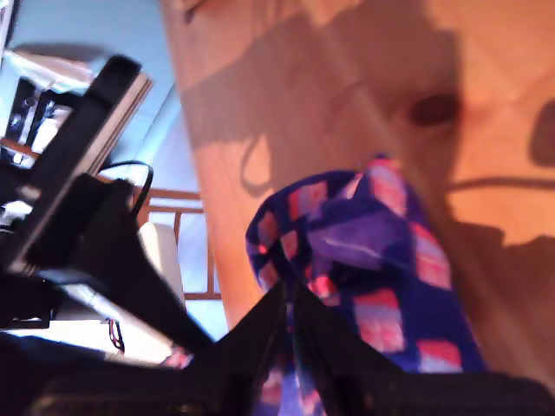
Report the point-to-point distance between the socks located at (374, 259) and the surface at (19, 61). Reply in plain English.
A string stretched from the socks located at (374, 259) to the surface at (19, 61) would measure 2308 millimeters.
Which one is closer up, the surface at (19, 61) or the socks located at (374, 259)? Reply in plain English.
Of the two, the surface at (19, 61) and the socks located at (374, 259), the one nearest the camera is the socks located at (374, 259).
Quick sanity check: the surface at (381, 113) more than 120 millimeters out from the camera?
Yes.
Camera distance of the surface at (377, 83)? Reply in plain English.
In this image, the depth of the surface at (377, 83) is roughly 213 millimeters.
Tell me the distance from the camera to the surface at (351, 121). Reply in plain English.
Measured from the camera, the surface at (351, 121) is 223 millimeters away.
farther from camera: the surface at (57, 57) or the surface at (105, 188)? Reply in plain English.
Of the two, the surface at (57, 57) and the surface at (105, 188), the farther is the surface at (57, 57).
What's the camera's distance to the surface at (448, 186)? Reply in plain English.
In this image, the depth of the surface at (448, 186) is roughly 172 millimeters.
